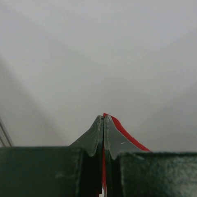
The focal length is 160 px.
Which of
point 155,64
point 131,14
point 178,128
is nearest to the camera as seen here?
point 131,14

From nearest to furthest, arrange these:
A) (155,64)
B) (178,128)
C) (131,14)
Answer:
(131,14) → (155,64) → (178,128)

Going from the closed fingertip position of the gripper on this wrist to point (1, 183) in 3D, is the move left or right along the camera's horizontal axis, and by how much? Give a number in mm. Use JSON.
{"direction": "left", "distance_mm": 24}

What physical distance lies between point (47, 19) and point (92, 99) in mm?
290

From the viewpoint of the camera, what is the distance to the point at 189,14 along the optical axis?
0.445 meters

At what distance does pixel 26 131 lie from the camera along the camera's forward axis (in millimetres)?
656

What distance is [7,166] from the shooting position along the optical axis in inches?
1.28

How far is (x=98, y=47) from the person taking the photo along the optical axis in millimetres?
492

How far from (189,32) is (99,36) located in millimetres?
270

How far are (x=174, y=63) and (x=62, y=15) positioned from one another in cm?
37.4

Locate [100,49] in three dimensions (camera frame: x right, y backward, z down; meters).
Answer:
(0.006, -0.495, -0.150)

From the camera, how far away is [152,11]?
0.443 metres

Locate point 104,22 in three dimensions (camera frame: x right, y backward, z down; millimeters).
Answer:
(18, -457, -218)

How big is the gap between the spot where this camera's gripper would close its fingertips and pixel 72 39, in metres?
0.394

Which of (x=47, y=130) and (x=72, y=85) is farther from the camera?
(x=47, y=130)

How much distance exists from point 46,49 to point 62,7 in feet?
0.421

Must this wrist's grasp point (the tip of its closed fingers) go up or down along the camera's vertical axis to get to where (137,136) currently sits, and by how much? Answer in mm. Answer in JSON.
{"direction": "down", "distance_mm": 138}

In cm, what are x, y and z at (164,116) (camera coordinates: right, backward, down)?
(25.5, -61.1, 6.9)

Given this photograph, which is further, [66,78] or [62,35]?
[66,78]

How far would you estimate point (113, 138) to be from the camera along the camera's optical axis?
3.56 inches

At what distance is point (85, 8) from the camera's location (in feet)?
1.446

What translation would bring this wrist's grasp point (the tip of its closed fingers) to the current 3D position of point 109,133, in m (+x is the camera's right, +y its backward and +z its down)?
(0.001, 0.051, 0.002)

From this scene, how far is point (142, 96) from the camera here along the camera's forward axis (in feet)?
1.872

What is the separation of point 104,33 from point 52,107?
316mm

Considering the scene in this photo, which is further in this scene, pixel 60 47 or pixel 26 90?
pixel 26 90

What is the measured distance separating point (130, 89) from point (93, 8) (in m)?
0.275

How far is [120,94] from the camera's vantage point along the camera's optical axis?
56.8 cm
